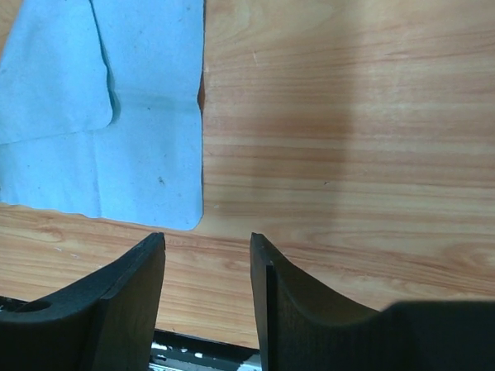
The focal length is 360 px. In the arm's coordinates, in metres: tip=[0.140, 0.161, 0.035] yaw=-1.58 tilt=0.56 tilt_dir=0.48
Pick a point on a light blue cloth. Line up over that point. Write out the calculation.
Light blue cloth: at (73, 154)
Going straight down, the gripper lands at: (222, 219)
Offset right in the picture ~ -0.078 m
Offset up in the picture ~ 0.026 m
Picture right, in the arm's axes = (cos(yaw), sin(yaw)) = (cos(-1.58), sin(-1.58)) = (-0.009, -1.000)
Picture up, in the arm's axes = (-sin(yaw), cos(yaw)) = (1.000, -0.009)
Move = offset right * picture right + offset up * picture up = -0.078 * (-0.009, -1.000) + 0.026 * (1.000, -0.009) = (0.027, 0.078) m
New position = tip + move = (0.140, 0.161) + (0.027, 0.078) = (0.167, 0.239) m
Length of the move = sqrt(0.027**2 + 0.078**2) = 0.083 m
Lined up to begin with (within 0.02 m)? 0.083 >= 0.02, so no
